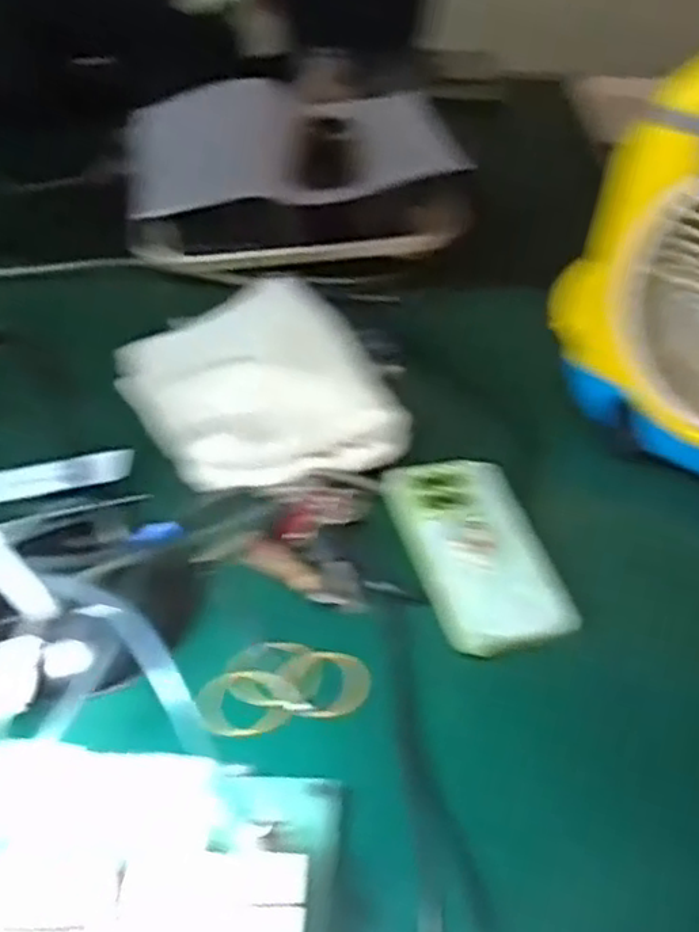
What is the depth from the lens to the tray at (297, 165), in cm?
89.5
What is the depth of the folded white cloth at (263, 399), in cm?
67.7
